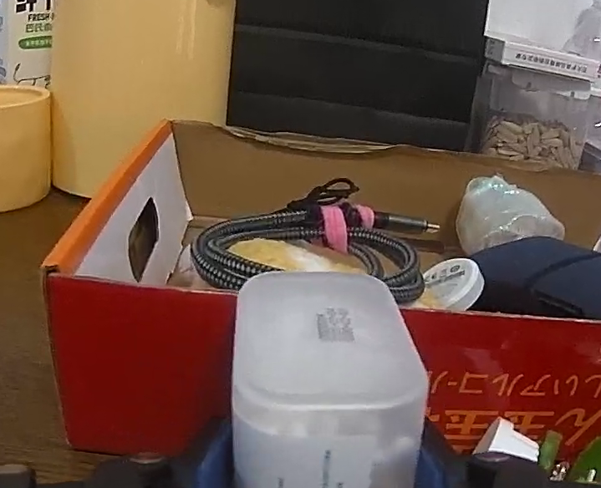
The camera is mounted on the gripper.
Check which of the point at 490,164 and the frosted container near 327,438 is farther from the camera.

the point at 490,164

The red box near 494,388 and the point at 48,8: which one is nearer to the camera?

the red box near 494,388

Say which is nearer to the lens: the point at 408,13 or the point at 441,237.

the point at 441,237

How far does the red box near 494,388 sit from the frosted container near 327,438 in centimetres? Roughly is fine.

10 cm

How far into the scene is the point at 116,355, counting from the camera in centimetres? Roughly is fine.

19 cm

